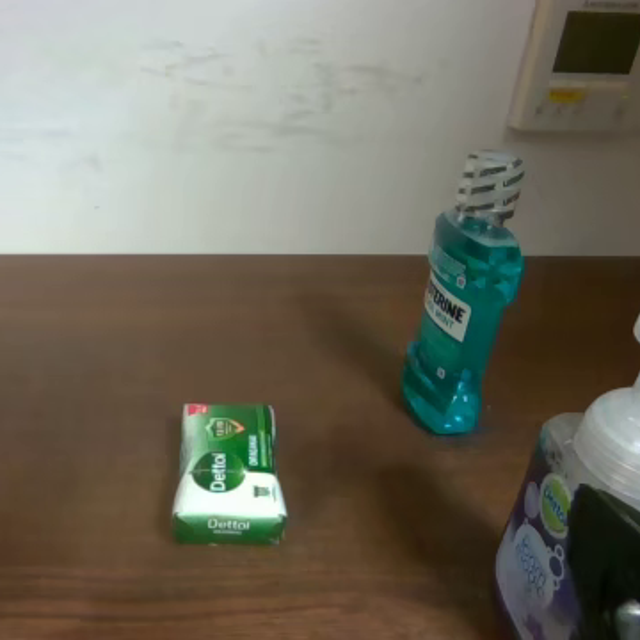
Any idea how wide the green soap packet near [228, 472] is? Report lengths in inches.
roughly 2.0 in
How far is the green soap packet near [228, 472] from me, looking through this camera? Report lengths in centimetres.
Depth: 30.0 cm.
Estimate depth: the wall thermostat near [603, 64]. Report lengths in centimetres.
Looks like 56.1 cm.
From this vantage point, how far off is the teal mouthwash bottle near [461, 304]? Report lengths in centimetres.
Looks like 34.7 cm.
